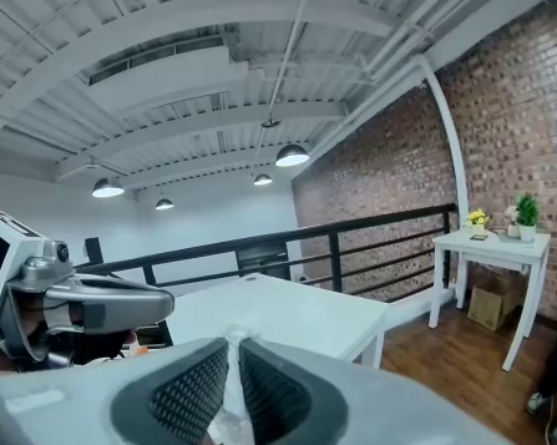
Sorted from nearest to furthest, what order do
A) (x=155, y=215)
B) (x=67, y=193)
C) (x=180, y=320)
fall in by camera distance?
(x=180, y=320) < (x=67, y=193) < (x=155, y=215)

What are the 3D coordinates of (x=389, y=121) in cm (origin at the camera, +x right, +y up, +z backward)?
(163.0, 145.4, -252.8)

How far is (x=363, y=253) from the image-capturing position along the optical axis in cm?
363.5

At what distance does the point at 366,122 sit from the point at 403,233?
1.83m

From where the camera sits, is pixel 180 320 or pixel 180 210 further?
pixel 180 210

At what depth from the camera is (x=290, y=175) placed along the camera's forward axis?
6.29m

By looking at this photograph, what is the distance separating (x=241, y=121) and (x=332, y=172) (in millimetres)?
2358

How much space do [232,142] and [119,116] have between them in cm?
278.9

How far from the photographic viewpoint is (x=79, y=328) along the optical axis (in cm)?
8.2

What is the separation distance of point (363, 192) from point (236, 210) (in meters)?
3.73

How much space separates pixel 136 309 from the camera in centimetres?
11.3

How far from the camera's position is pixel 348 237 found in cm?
408.5

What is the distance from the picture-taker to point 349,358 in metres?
0.41

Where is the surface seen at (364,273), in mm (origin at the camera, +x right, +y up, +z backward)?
(1735, -970, -3648)

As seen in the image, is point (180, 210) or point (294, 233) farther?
point (180, 210)

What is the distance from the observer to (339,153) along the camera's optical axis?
3.95m

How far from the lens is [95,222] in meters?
3.20
